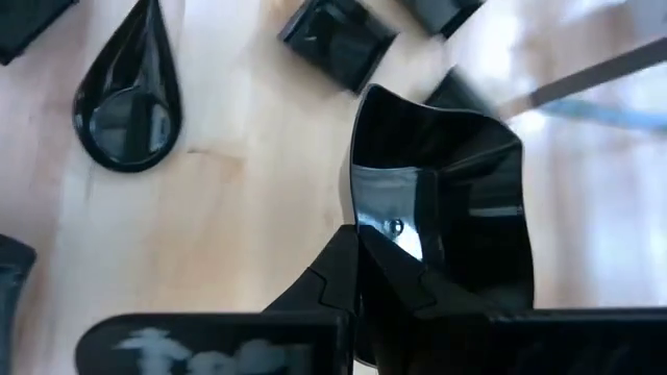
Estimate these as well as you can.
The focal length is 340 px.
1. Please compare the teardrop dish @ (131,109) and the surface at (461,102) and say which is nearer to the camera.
The teardrop dish @ (131,109) is nearer.
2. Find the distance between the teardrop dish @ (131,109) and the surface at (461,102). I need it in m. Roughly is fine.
0.21 m
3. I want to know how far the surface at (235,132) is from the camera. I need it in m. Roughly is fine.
That's 0.20 m.
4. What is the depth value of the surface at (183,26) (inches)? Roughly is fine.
About 8 in.
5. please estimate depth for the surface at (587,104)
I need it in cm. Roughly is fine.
31 cm.
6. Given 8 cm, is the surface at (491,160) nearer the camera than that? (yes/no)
No.
